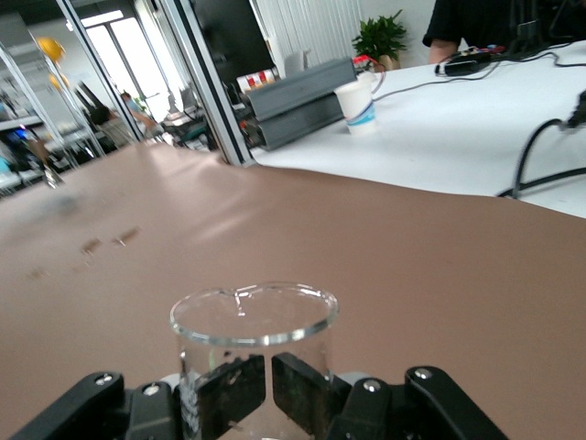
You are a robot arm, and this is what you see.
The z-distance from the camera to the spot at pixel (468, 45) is 103.4 cm.
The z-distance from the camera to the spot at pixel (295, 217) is 41.8 cm.
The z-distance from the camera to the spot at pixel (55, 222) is 79.9 cm.
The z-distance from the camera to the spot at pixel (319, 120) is 78.7 cm.
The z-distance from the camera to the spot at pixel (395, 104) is 77.1 cm.
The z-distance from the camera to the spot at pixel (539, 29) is 76.5 cm.
